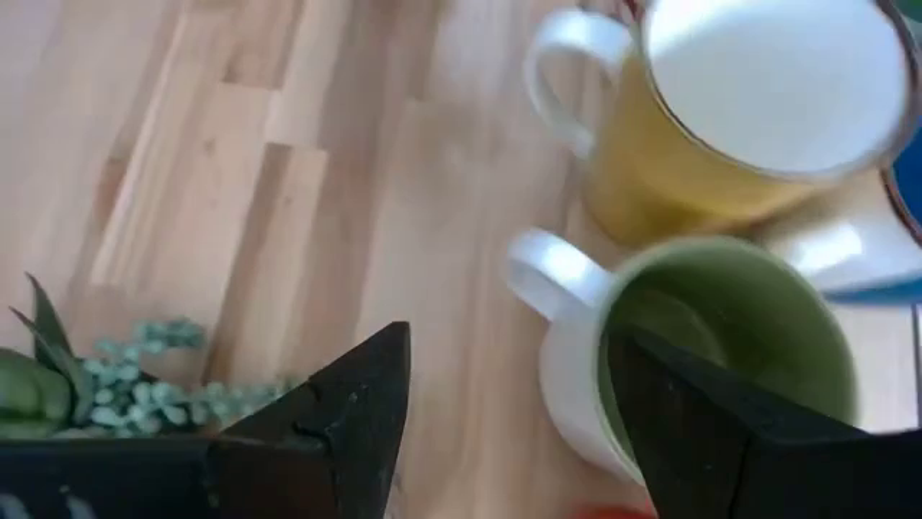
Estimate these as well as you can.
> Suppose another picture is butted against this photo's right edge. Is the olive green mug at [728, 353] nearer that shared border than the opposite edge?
yes
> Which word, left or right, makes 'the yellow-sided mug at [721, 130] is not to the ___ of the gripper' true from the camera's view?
left
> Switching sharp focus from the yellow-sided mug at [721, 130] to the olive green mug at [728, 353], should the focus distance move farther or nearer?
farther
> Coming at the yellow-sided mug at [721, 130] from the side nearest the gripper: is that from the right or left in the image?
left
